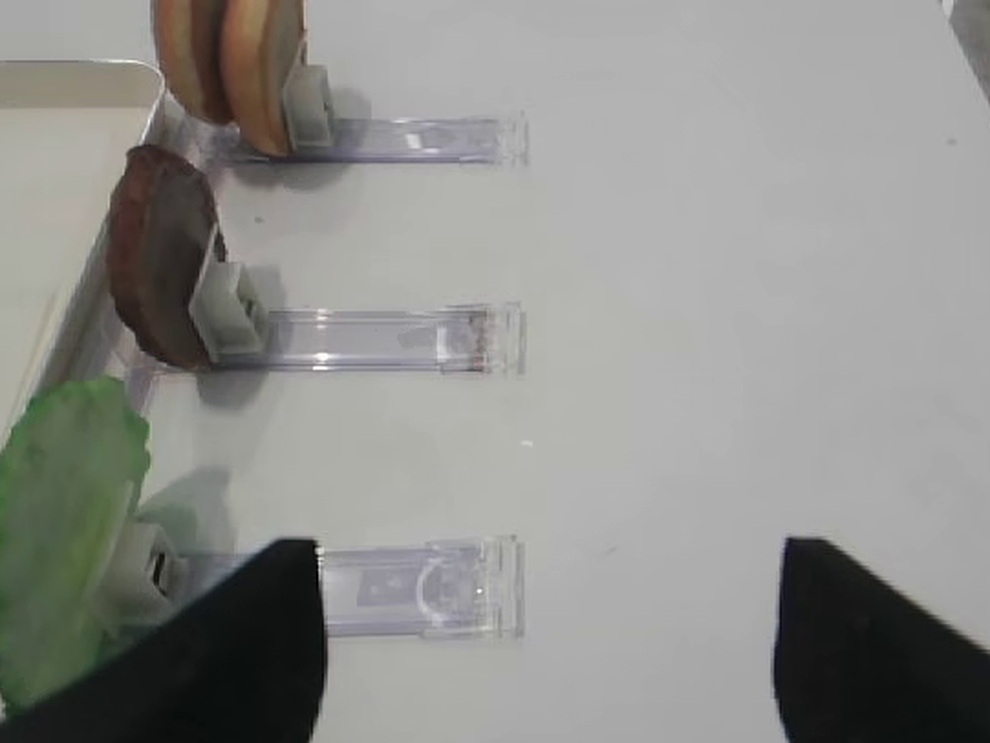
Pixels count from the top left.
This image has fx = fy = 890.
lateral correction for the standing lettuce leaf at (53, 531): Left
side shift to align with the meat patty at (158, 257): 5.9 inches left
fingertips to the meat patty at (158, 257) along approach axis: 9.4 inches
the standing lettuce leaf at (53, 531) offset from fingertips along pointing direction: 5.3 inches
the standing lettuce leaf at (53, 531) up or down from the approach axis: Down
